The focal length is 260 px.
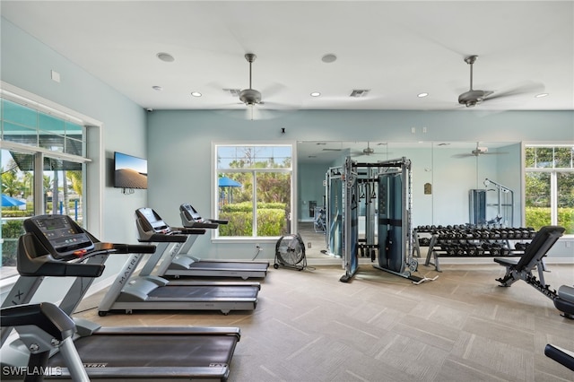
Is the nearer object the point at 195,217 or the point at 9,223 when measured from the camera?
the point at 9,223

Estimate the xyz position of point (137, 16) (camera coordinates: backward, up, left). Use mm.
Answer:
(-2627, 1781, 1525)

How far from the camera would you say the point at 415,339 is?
2.62m

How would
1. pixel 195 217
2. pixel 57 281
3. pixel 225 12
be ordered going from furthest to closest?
pixel 195 217 > pixel 57 281 > pixel 225 12

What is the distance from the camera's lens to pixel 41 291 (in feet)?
10.0

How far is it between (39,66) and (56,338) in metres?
3.35

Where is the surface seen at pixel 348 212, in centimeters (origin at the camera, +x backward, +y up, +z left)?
(-442, -36, -106)

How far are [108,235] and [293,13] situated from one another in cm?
423

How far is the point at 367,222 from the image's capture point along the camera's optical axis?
531 cm

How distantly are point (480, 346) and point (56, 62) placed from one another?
580 centimetres

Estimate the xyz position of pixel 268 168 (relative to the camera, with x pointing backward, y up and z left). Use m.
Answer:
(-5.59, 0.50, 0.40)

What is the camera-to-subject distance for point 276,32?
9.46 ft

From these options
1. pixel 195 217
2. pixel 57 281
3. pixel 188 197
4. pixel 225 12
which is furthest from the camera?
pixel 188 197

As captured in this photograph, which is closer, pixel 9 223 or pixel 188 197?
pixel 9 223

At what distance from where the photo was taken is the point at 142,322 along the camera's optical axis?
2994 millimetres

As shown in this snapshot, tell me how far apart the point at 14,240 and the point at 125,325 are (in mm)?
1579

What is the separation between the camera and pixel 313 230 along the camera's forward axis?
613cm

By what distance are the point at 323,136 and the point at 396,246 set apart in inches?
103

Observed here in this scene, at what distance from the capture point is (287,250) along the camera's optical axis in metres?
5.18

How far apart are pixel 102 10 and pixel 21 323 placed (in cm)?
280

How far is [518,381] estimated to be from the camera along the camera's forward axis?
80.4 inches

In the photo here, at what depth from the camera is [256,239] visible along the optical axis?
5496 mm

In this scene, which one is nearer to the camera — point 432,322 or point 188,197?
point 432,322
